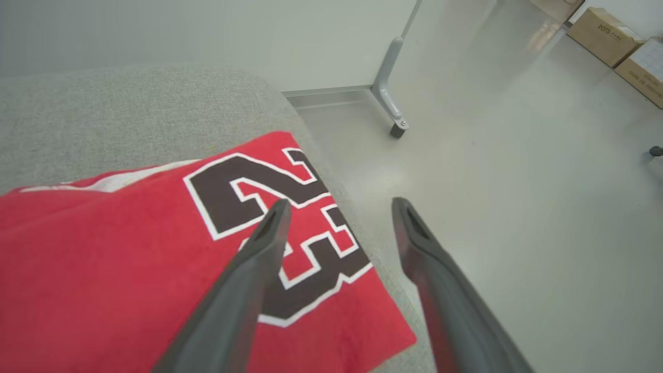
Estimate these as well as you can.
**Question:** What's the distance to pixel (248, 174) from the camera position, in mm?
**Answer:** Its depth is about 166 millimetres.

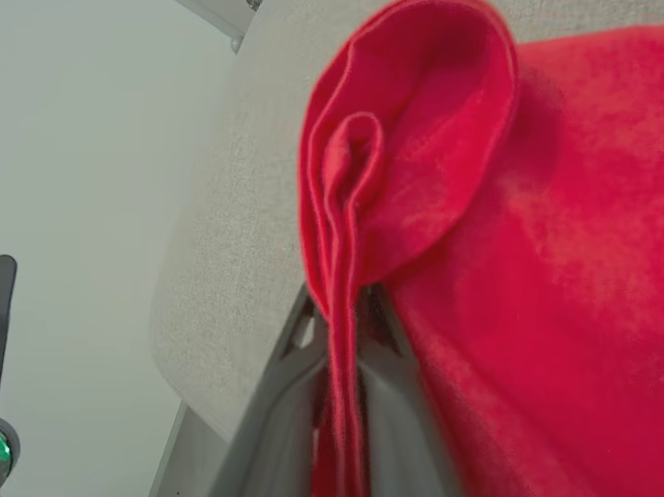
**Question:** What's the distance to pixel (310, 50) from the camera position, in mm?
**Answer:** Its depth is about 363 millimetres.

